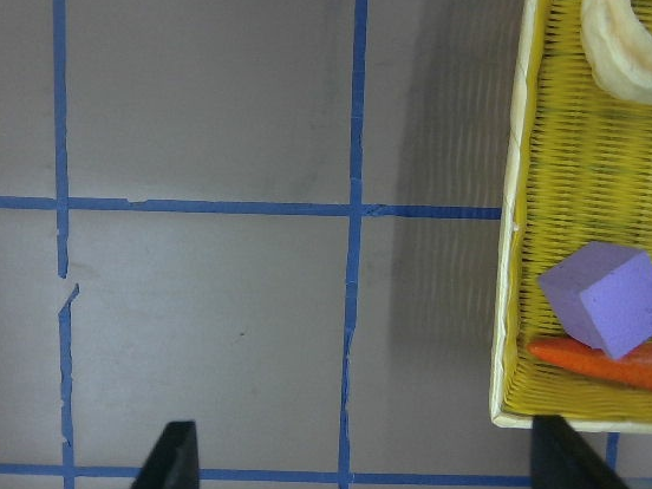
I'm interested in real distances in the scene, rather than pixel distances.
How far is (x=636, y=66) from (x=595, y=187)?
0.098 meters

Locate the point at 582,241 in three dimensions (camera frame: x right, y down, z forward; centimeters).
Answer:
(21.1, -0.2, 45.3)

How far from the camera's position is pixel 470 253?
463 mm

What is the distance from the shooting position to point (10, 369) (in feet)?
1.558

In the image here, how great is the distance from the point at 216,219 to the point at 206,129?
74mm

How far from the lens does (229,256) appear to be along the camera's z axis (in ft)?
1.513

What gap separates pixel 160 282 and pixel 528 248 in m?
0.308

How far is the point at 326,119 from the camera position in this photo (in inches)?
17.51

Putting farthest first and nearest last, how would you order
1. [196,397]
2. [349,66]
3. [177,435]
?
[196,397], [349,66], [177,435]

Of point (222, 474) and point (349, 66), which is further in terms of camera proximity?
point (222, 474)

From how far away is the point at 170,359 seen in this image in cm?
47.4

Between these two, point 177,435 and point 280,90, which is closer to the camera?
point 177,435

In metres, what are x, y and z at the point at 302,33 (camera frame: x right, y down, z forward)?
(-0.018, -0.168, 0.434)

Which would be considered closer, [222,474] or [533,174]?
[533,174]

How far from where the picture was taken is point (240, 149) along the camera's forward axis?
0.448 meters

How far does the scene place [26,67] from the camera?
17.16 inches

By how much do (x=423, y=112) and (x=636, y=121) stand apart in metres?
0.172

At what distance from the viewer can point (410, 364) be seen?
0.477m

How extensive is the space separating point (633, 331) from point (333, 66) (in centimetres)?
30.1

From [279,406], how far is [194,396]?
2.94 inches

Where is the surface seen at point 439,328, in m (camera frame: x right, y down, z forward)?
(0.097, 0.072, 0.472)

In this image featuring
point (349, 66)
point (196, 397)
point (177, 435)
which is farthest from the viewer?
point (196, 397)

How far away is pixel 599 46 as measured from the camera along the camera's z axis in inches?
15.74
